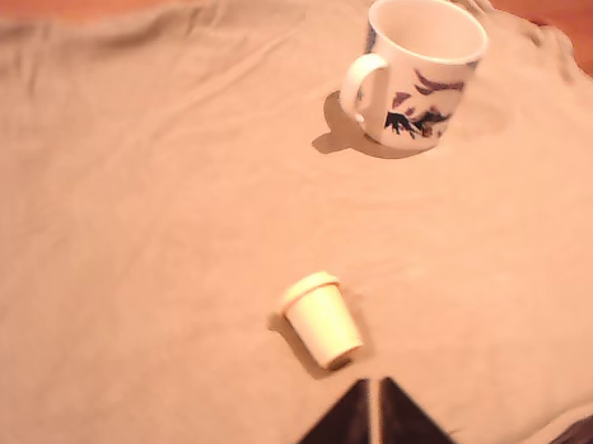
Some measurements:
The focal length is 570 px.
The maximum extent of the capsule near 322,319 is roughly 4.5 cm.
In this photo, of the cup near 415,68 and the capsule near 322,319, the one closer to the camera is the capsule.
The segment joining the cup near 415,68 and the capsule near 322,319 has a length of 18.4 cm.
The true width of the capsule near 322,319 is 3.0 cm.
